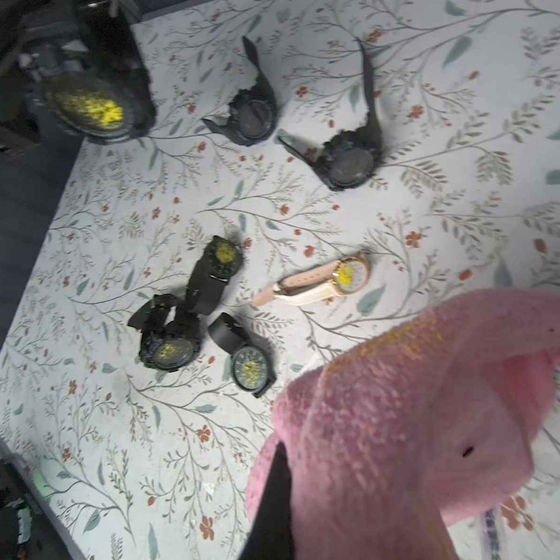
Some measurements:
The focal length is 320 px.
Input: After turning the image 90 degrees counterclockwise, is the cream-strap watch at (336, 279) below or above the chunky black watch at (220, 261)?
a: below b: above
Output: b
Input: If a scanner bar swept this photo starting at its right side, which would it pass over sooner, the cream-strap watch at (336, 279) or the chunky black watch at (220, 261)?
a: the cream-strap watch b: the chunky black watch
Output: a
